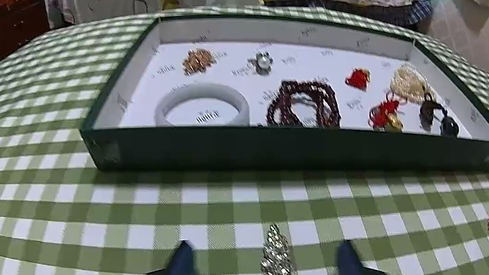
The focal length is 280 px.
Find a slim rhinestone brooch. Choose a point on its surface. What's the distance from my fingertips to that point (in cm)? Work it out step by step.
Where the fingertips would meet: pixel (265, 249), depth ≈ 13.1 cm
Slim rhinestone brooch: pixel (277, 269), depth ≈ 12.6 cm
Forward = object depth − fingertip depth = 12.6 − 13.1 = -0.5 cm
Right of the fingertips ≈ 0.5 cm
Down from the fingertips ≈ 0.9 cm
Distance = √(forward² + right² + down²) = √((-0.5)² + 0.5² + 0.9²) = 1.1 cm
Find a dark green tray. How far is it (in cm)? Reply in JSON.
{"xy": [298, 152], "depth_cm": 16.2}
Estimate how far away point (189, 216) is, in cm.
14.7
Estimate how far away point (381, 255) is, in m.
0.14
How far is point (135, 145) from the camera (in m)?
0.14
